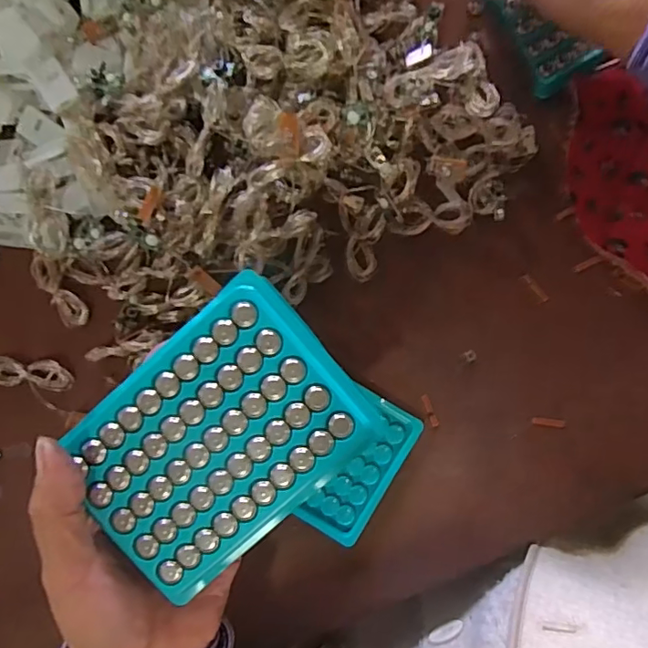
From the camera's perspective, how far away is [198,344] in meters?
0.243

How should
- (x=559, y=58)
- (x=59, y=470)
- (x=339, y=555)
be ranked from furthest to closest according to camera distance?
(x=559, y=58)
(x=339, y=555)
(x=59, y=470)

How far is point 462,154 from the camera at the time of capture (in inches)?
14.48

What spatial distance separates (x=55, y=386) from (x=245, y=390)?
0.199 metres

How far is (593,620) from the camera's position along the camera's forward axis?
0.235 meters

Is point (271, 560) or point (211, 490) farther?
point (271, 560)

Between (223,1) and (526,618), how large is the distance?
0.395 meters

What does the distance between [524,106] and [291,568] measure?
1.140ft

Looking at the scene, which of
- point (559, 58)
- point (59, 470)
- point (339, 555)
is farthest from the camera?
point (559, 58)

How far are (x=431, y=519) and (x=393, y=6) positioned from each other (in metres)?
0.341

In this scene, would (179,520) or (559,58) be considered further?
(559,58)

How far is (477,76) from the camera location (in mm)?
362

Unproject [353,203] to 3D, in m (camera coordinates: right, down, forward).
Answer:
(0.021, -0.069, 0.353)

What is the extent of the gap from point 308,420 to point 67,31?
31.7cm

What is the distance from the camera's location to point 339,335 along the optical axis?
0.358 m

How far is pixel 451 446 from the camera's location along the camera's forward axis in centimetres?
34.6

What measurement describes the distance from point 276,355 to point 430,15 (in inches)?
10.24

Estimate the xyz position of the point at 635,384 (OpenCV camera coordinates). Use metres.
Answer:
(0.211, 0.043, 0.339)

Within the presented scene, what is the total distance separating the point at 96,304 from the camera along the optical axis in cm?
38.4

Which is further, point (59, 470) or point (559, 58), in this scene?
point (559, 58)

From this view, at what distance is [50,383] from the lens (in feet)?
1.231

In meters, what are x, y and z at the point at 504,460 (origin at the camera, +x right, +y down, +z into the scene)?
(0.124, 0.095, 0.342)

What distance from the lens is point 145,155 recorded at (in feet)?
1.294
